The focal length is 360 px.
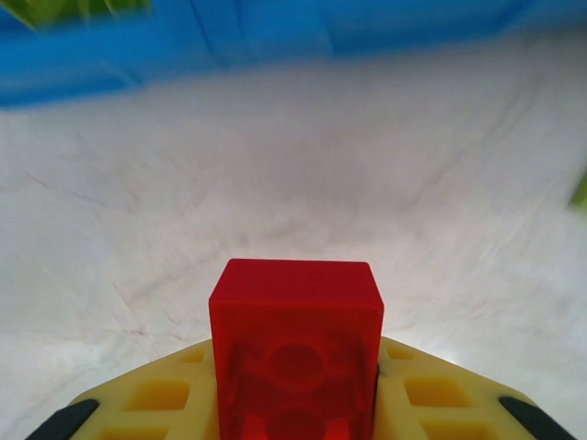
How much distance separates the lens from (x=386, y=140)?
7.04 inches

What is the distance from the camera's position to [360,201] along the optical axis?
18.2 centimetres

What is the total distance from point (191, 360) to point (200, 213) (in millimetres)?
121

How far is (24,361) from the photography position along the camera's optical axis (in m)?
0.206

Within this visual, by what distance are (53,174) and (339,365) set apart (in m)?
0.197

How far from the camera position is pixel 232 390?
2.67 inches

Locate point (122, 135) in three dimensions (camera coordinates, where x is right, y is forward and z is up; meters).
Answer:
(-0.091, 0.191, 0.045)

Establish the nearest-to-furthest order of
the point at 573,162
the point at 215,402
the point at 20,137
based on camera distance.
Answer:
1. the point at 215,402
2. the point at 573,162
3. the point at 20,137

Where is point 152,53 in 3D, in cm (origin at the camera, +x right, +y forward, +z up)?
(-5.1, 13.0, 6.0)

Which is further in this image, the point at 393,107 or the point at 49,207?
the point at 49,207

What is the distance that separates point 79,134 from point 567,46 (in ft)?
0.806

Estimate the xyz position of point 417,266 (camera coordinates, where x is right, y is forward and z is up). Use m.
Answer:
(0.062, 0.182, -0.023)

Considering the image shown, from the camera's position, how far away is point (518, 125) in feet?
0.567

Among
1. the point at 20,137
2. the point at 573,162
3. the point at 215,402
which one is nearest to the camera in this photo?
the point at 215,402

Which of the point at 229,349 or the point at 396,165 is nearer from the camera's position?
the point at 229,349

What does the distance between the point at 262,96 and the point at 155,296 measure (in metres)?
0.120

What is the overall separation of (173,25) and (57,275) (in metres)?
0.154

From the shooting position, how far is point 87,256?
198 mm

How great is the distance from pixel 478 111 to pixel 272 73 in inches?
4.01

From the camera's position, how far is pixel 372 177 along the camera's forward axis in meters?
0.181

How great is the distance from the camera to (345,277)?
0.075m

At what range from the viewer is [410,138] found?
17.8 cm
